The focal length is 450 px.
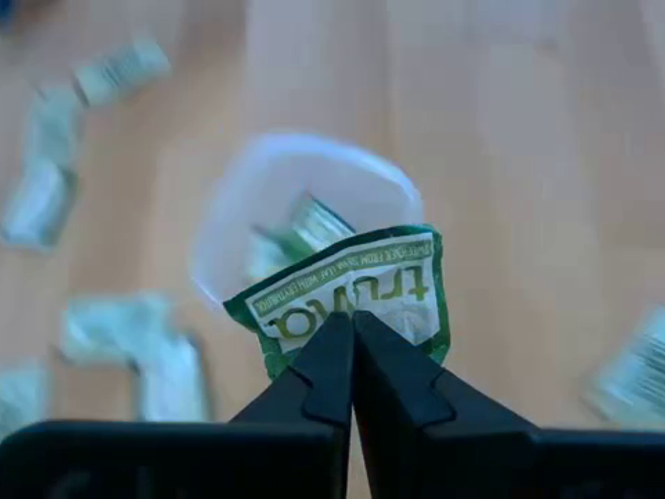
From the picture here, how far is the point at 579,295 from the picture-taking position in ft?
0.726

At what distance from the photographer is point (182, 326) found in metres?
0.229

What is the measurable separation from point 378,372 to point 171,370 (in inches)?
6.84

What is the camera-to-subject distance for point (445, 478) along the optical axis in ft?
0.164

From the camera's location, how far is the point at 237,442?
0.034 m

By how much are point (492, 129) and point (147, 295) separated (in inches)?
8.32

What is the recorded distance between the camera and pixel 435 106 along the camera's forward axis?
0.266 metres

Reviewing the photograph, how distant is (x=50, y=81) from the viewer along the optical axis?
0.976 ft

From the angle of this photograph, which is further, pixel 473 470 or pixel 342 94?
pixel 342 94

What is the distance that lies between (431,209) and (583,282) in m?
0.079

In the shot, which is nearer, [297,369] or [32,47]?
[297,369]

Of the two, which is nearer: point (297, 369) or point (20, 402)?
point (297, 369)

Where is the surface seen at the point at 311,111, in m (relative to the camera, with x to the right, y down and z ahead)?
(-0.014, -0.083, 0.271)

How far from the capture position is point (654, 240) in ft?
0.749

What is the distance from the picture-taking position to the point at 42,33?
0.316m

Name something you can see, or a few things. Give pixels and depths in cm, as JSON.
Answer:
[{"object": "flat green-and-white Truvia sachet", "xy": [352, 298], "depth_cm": 10.6}]

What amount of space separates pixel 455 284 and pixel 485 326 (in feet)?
0.079

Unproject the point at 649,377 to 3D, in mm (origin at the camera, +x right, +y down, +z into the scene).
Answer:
(137, 56, 205)
